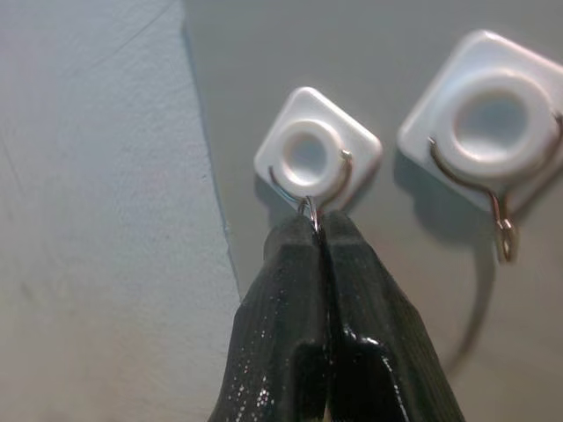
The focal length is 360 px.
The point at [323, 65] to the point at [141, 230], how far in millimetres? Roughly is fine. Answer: 144 mm
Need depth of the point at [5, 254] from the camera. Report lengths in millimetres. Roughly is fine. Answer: 330 mm
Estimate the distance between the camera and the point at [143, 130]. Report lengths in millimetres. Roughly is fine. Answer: 193 mm
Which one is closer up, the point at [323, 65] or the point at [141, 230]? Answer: the point at [323, 65]
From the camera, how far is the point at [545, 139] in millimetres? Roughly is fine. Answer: 85 mm
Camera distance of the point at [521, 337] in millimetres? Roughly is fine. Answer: 102 mm
